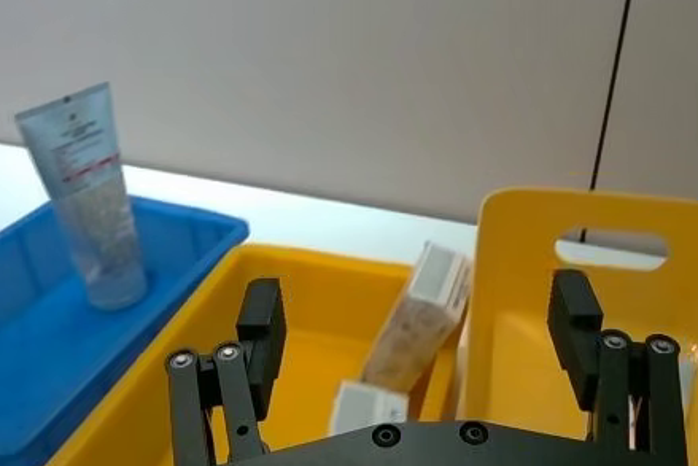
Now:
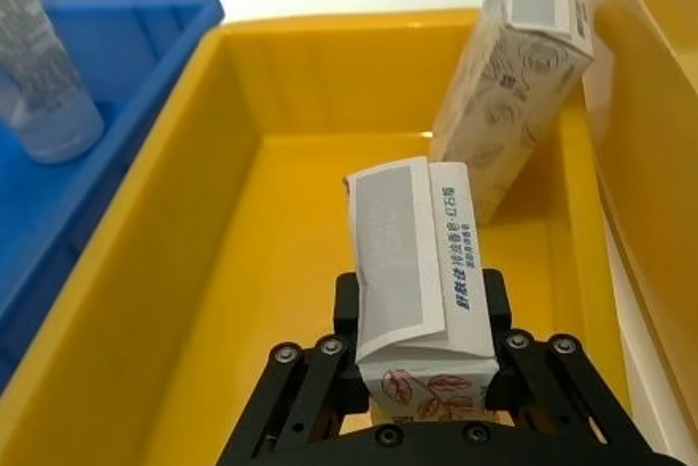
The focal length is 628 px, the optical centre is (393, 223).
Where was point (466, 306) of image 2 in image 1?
hidden
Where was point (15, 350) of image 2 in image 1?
[54, 440]
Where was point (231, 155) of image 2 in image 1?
[228, 332]
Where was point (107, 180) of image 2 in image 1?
[141, 338]
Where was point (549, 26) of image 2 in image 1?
[433, 299]
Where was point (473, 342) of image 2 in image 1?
out of view
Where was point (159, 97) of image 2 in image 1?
[189, 287]
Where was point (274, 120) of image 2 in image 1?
hidden
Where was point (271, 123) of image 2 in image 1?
hidden
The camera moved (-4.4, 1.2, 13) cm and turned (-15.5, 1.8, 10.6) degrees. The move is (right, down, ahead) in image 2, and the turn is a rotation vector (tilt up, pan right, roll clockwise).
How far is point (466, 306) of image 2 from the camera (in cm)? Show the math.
In image 1: hidden, so can't triangulate
Estimated depth ~ 15.1 cm
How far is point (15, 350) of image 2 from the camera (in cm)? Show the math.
In image 1: (54, 440)
Lens distortion: small
With the camera's turn undone = (54, 440) rotated by (15.5, -1.8, -10.6) degrees = (80, 321)
Parallax in x = 80 - 15 = 65 px
Pixels from centre = 80 - 393 = -313 px
Depth = (focal length * move right - pixels from centre * move ahead) / parallax = (628 * (-4.4) - (-313) * 13) / 65 = (-2763.2 - (-4069)) / 65 = 1305.8 / 65 = 20.1 cm
